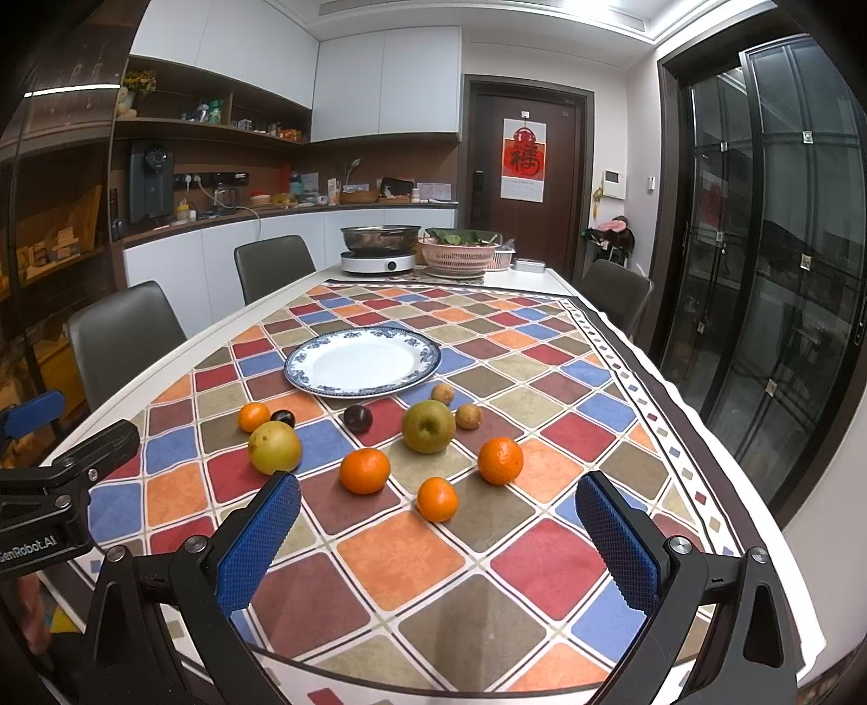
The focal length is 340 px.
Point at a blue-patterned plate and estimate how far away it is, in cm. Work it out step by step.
Location: (356, 363)
Opposite edges: (284, 370), (440, 355)
Apparent size = sqrt((440 - 284)^2 + (370 - 355)^2) = 157 px
True size ≈ 21.6 cm
Distance from the camera = focal length * true size / apparent size = 340 * 21.6 / 157 = 46.8 cm
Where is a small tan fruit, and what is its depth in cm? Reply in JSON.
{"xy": [467, 417], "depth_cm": 33.0}
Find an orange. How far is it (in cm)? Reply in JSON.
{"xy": [366, 470], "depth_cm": 24.4}
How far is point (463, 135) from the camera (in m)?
1.927
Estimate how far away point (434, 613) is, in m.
0.170
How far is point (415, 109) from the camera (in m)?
1.637
